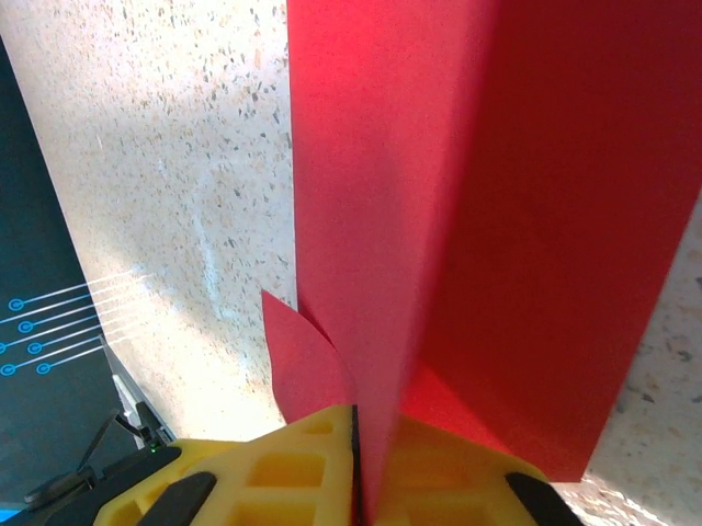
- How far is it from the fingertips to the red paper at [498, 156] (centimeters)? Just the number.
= 6.2
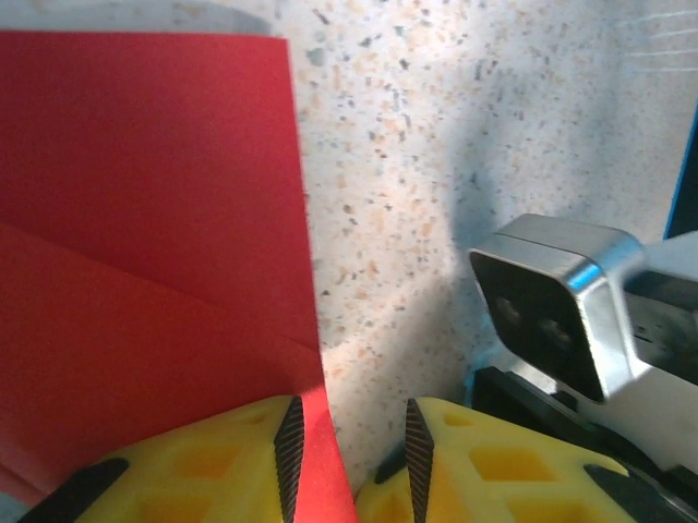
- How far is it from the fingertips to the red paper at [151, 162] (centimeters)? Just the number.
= 6.6
